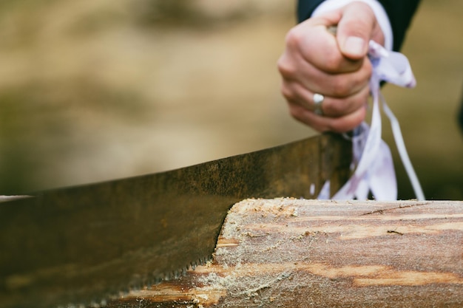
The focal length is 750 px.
In this picture, how far from the camera is the white ribbon? Answer: about 72.7cm
